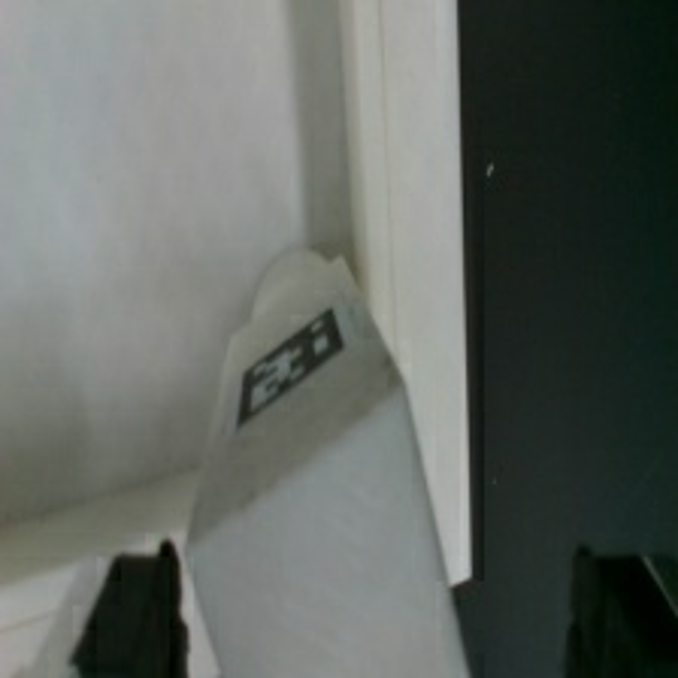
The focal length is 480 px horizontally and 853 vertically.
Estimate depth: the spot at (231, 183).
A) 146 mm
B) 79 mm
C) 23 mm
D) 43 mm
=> A
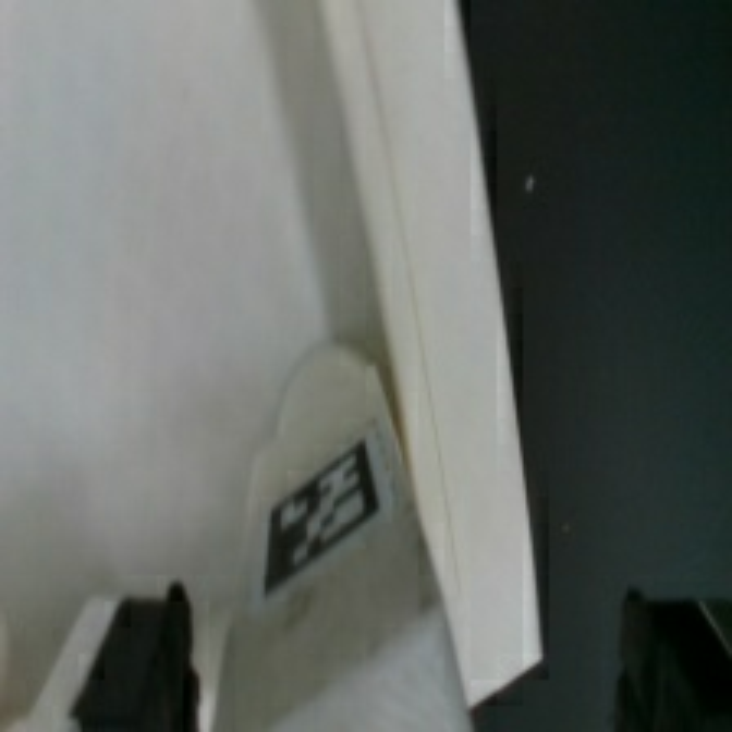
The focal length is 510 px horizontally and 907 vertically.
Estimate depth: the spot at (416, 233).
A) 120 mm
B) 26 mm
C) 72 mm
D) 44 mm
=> A
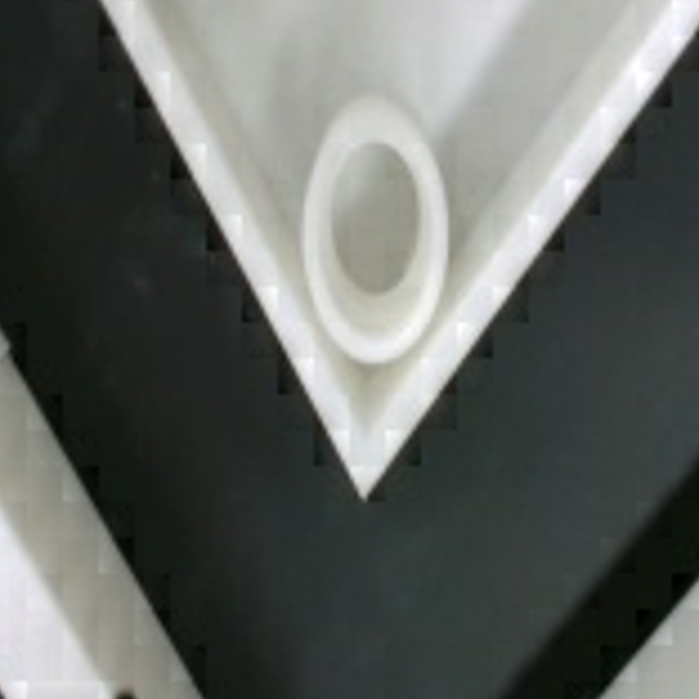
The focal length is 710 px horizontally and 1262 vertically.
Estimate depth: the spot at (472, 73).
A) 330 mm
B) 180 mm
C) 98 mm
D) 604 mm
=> B
